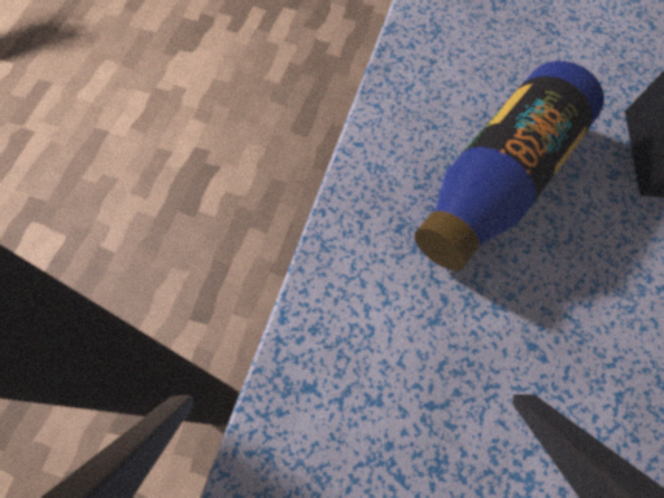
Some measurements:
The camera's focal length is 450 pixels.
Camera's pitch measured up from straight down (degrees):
23 deg
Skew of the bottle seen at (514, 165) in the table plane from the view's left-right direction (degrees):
50 deg
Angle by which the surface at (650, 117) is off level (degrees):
90 deg
